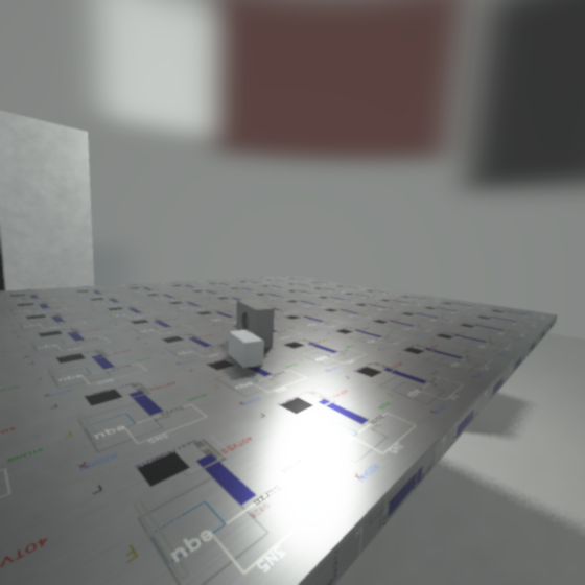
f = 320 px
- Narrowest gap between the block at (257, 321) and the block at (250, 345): 0.8 inches
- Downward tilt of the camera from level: 9°
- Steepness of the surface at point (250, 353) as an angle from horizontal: 90°
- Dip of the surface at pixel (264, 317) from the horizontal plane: 90°
